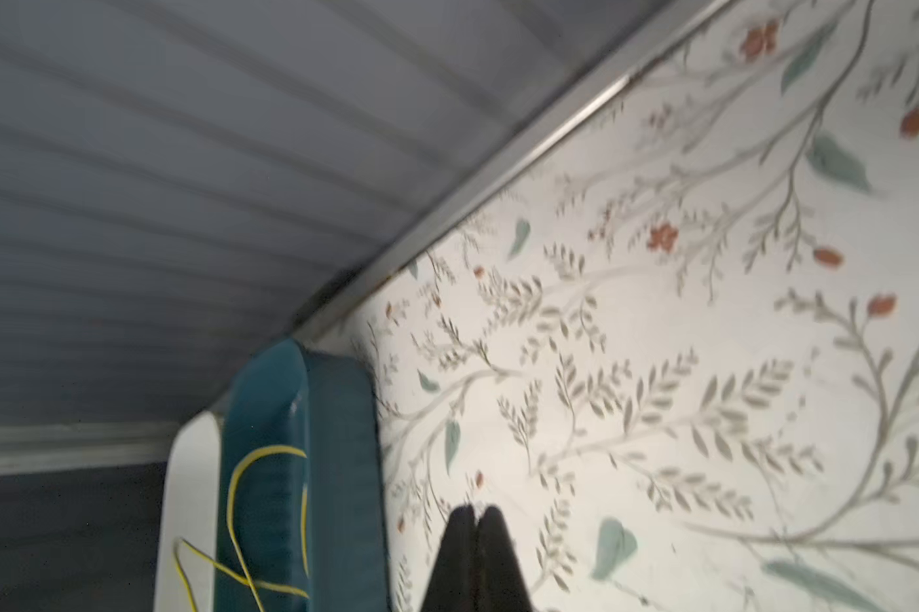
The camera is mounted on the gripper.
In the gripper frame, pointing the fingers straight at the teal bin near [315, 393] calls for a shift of 0.111 m left and 0.117 m down.
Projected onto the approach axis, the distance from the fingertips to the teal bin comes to 0.182 m.
